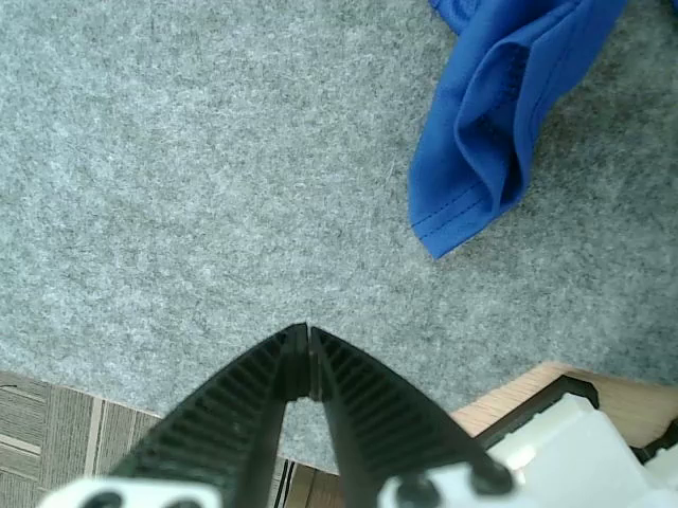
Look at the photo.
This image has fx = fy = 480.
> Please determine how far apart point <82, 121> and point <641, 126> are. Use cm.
22.2 cm
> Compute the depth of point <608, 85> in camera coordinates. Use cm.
17.4 cm
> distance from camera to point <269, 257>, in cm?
21.0 cm
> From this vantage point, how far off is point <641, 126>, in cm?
17.6 cm
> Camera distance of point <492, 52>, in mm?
139 mm
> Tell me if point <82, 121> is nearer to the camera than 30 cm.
yes
